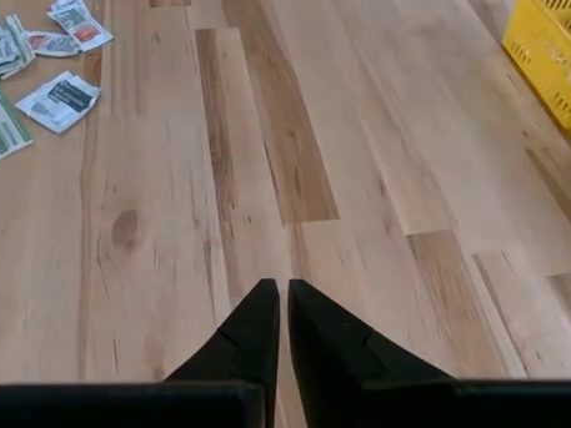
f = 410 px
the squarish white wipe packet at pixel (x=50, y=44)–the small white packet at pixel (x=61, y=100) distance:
3.0 inches
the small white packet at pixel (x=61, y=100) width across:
2.0 inches
